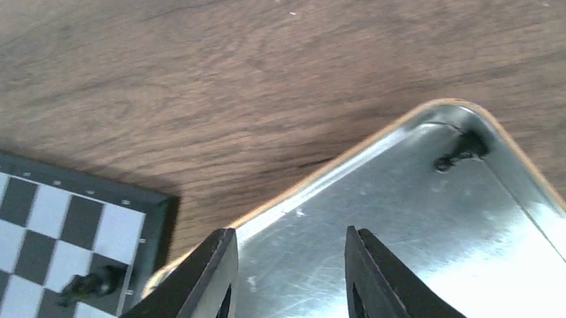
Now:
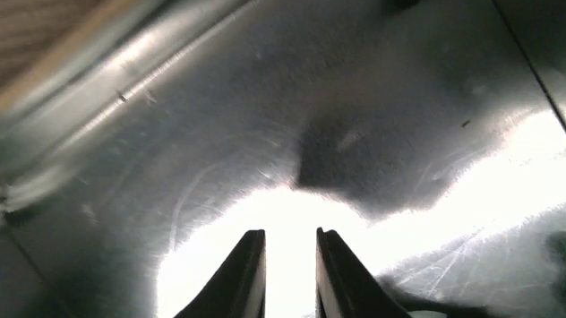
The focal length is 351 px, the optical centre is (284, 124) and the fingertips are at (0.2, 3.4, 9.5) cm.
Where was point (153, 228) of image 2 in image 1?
[290, 297]
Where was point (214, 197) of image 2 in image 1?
[332, 277]
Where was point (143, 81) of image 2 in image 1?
[298, 203]
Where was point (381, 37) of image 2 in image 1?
[430, 186]
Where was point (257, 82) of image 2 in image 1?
[361, 207]
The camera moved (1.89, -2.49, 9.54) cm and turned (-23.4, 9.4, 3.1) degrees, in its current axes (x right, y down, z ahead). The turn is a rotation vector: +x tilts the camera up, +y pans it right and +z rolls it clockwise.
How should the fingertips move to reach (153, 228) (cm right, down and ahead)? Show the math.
Same point in image 1: (290, 297)
Lens distortion: small
Corrected for the turn = (290, 297) rotated by (23.4, -9.4, -3.1) degrees = (238, 143)
Shift in x = 238 - 153 = 85 px
Pixels from centre = 238 - 284 = -46 px
Depth = (focal length × move right - pixels from centre × move ahead) / shift = (351 × 1.89 - (-46) × 9.54) / 85 = (663.39 - (-438.84)) / 85 = 1102.23 / 85 = 13.0 cm
Right of the camera = (x - centre x) × depth / focal length = (153 - 284) × 13.0 / 351 = -4.9 cm
Down from the camera = (y - centre y) × depth / focal length = (228 - 124) × 13.0 / 351 = 3.9 cm
From the fingertips = (right, down, depth) - fingertips = (-4.9, 3.9, 13.0) - (0.2, 3.4, 9.5) = (-5.1, 0.5, 3.5) cm
Would the fingertips close on that exact spot? no
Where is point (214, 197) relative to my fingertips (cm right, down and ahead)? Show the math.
Same point in image 1: (332, 277)
Lens distortion: small
Corrected for the turn = (332, 277) rotated by (23.4, -9.4, -3.1) degrees = (276, 123)
Shift in y = 123 - 197 = -74 px
Pixels from centre = 123 - 124 = -1 px
Depth = (focal length × move down - pixels from centre × move ahead) / shift = (351 × (-2.49) - (-1) × 9.54) / (-74) = (-873.99 - (-9.54)) / (-74) = -864.45 / (-74) = 11.7 cm
Right of the camera = (x - centre x) × depth / focal length = (214 - 284) × 11.7 / 351 = -2.3 cm
Down from the camera = (y - centre y) × depth / focal length = (197 - 124) × 11.7 / 351 = 2.4 cm
From the fingertips = (right, down, depth) - fingertips = (-2.3, 2.4, 11.7) - (0.2, 3.4, 9.5) = (-2.5, -1.0, 2.2) cm
Would the fingertips close on that exact spot? no
